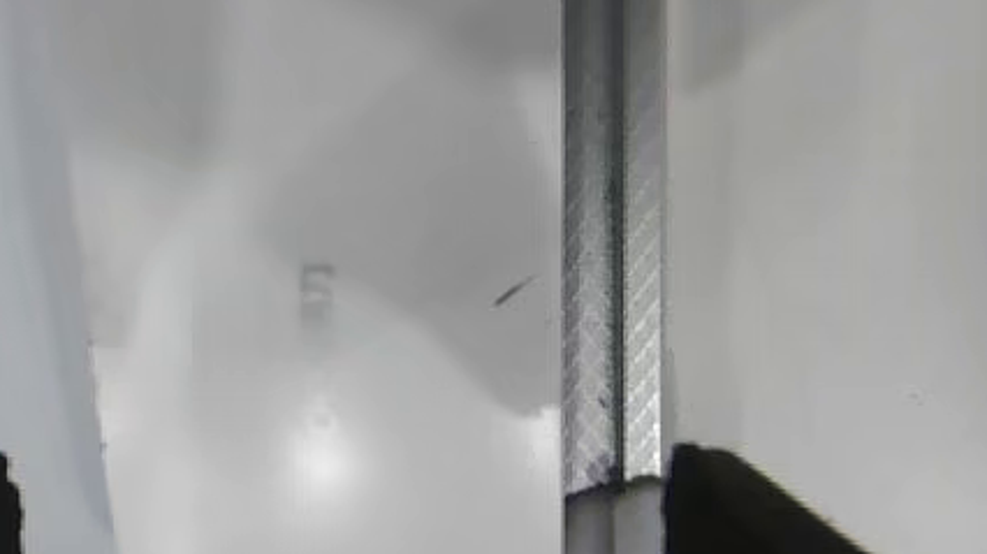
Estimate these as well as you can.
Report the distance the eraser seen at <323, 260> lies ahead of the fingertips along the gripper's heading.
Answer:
3.4 centimetres.
